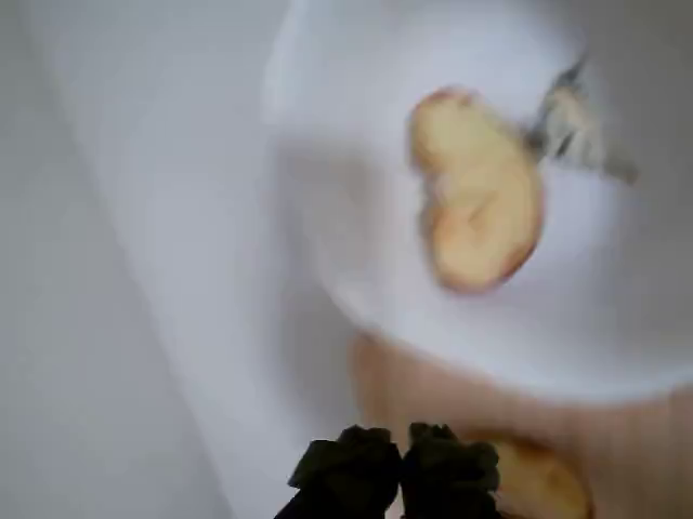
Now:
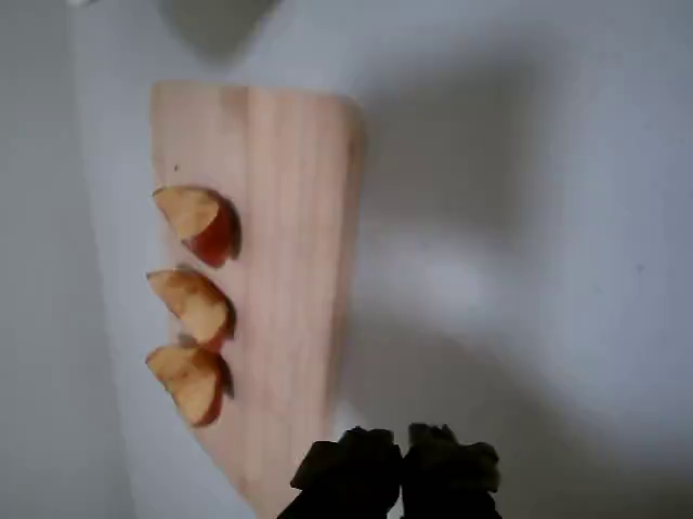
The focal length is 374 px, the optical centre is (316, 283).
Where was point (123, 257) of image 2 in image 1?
[266, 434]
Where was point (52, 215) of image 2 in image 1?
[158, 417]
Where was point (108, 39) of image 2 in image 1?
[222, 235]
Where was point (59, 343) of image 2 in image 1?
out of view
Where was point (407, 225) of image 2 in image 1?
out of view
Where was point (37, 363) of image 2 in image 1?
out of view
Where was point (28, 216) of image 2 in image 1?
[137, 430]
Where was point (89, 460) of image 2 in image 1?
out of view
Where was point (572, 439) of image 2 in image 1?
out of view
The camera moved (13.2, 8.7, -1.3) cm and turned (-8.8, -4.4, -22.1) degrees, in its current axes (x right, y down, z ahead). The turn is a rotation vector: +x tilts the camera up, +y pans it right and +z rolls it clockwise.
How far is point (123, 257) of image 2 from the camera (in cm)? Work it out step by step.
Same point in image 1: (266, 434)
Lens distortion: small
Corrected for the turn = (266, 434) rotated by (8.8, 4.4, 22.1) degrees = (256, 348)
Shift in x = 256 - 123 = 133 px
Pixels from centre = 256 - 316 = -60 px
Depth = (focal length · move right - pixels from centre · move ahead) / shift = (374 · 13.2 - (-60) · (-1.3)) / 133 = (4936.8 - 78) / 133 = 4858.8 / 133 = 36.5 cm
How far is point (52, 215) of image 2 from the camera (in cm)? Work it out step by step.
Same point in image 1: (158, 417)
Lens distortion: small
Corrected for the turn = (158, 417) rotated by (8.8, 4.4, 22.1) degrees = (169, 295)
Shift in x = 169 - 52 = 117 px
Pixels from centre = 169 - 316 = -147 px
Depth = (focal length · move right - pixels from centre · move ahead) / shift = (374 · 13.2 - (-147) · (-1.3)) / 117 = (4936.8 - 191.1) / 117 = 4745.7 / 117 = 40.6 cm
